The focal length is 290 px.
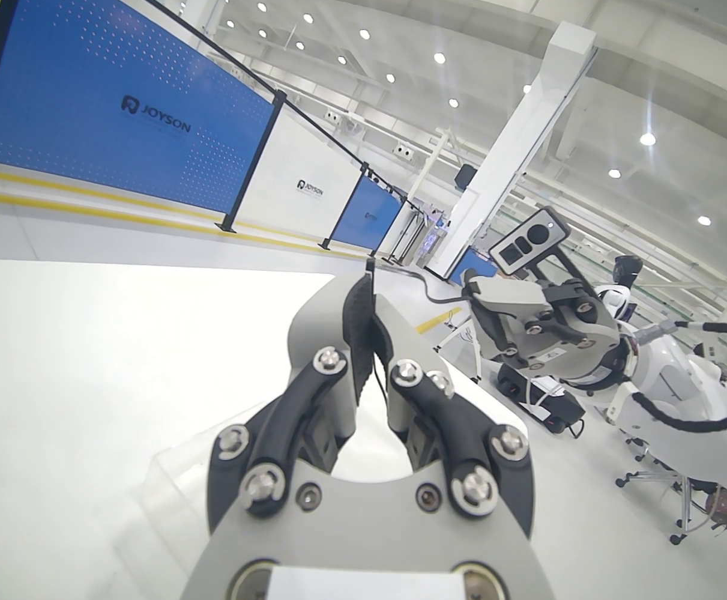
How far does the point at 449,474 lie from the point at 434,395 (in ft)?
0.07

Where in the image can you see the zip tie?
(371, 268)

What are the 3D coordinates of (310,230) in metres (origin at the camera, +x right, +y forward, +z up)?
(-0.596, 3.252, 0.791)

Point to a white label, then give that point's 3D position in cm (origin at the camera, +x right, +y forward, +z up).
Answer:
[368, 591], at (0.1, 4.5, -4.8)

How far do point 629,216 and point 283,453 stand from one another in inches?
258.68

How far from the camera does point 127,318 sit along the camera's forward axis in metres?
0.30

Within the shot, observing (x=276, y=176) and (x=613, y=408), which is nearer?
(x=613, y=408)

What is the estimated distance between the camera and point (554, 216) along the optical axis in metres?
0.24

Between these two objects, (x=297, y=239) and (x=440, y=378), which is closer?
(x=440, y=378)

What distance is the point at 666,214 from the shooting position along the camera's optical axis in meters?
4.29

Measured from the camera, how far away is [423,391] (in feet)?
0.27

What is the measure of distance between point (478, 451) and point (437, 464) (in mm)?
10

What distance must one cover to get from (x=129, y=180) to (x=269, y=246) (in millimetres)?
1198

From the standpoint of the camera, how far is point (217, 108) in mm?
1795

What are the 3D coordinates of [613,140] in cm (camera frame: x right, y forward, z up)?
(371.5, 391.3, 238.2)

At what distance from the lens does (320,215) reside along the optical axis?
320.6 cm

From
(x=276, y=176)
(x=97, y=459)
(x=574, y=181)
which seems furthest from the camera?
(x=574, y=181)

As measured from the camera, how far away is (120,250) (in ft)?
4.89

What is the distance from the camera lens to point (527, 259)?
0.26 metres
